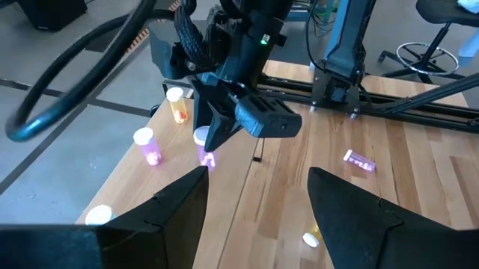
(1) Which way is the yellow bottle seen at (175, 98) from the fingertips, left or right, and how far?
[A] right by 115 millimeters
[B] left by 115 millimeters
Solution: B
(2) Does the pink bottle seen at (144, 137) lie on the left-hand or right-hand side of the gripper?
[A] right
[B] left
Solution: B
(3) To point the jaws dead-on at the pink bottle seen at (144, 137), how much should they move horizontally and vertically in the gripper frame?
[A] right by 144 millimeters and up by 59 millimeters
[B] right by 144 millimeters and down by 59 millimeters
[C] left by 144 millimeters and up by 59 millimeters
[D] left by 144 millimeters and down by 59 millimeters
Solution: D
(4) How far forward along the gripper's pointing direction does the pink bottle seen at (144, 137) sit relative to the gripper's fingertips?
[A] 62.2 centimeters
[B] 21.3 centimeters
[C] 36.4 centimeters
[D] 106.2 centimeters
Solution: B
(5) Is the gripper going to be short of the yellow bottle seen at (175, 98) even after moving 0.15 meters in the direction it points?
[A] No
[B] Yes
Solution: B
